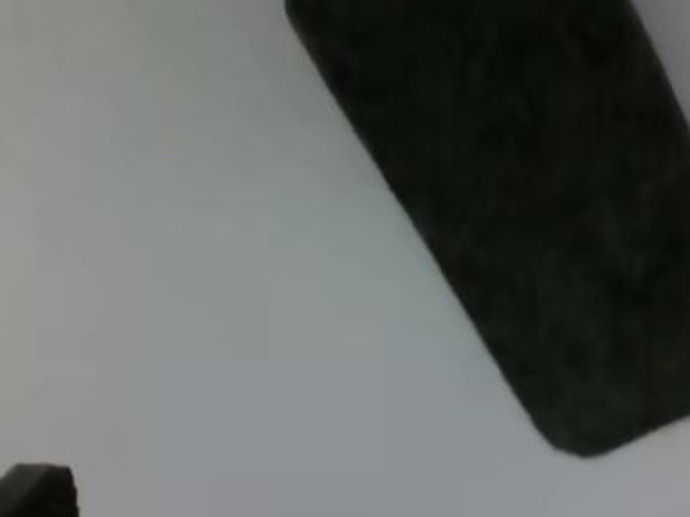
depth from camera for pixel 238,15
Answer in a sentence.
It's about 18.2 centimeters away.
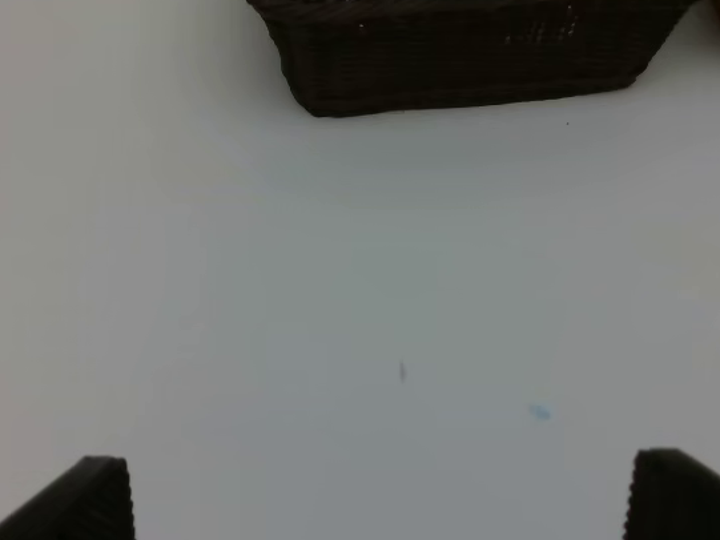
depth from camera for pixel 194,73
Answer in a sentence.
It's about 48.7 centimeters away.
